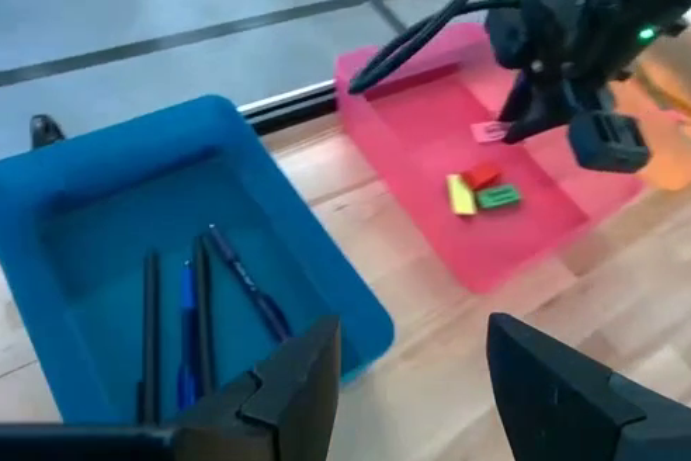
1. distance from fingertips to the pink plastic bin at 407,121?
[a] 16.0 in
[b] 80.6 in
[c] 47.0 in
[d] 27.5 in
a
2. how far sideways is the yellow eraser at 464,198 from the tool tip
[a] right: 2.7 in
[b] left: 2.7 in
a
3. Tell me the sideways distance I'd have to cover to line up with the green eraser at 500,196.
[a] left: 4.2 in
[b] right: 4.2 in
b
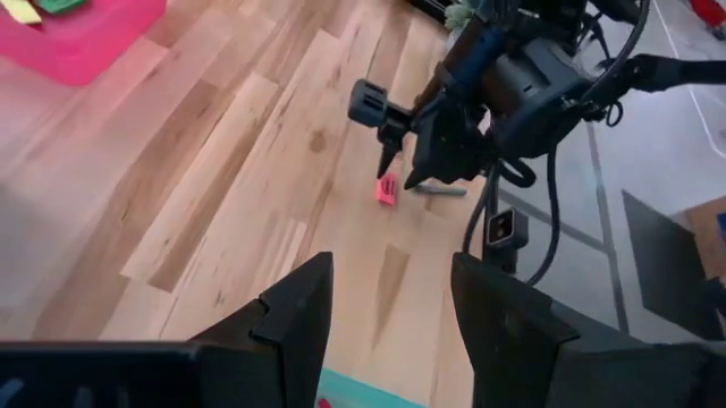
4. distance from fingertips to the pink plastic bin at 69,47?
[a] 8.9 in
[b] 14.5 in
b
